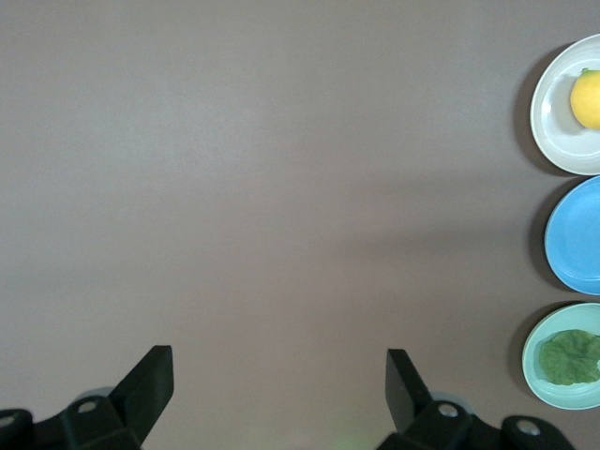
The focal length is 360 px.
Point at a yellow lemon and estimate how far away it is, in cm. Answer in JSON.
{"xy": [586, 88], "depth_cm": 49.9}
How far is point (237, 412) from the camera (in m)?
0.66
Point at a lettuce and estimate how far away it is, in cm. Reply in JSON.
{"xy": [569, 356], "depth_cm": 61.6}
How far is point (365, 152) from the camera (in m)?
0.56
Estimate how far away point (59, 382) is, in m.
0.65
